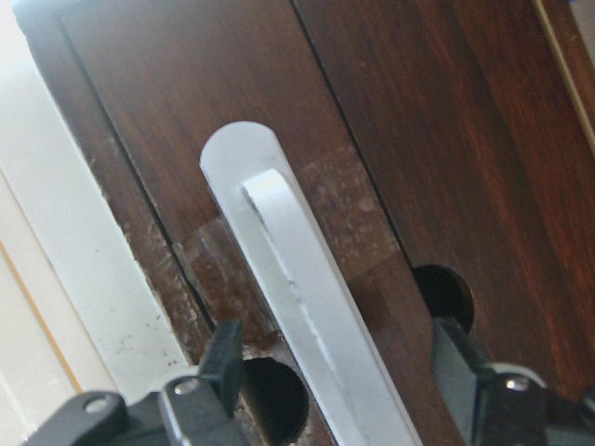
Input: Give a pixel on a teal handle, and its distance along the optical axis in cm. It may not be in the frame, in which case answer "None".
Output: None
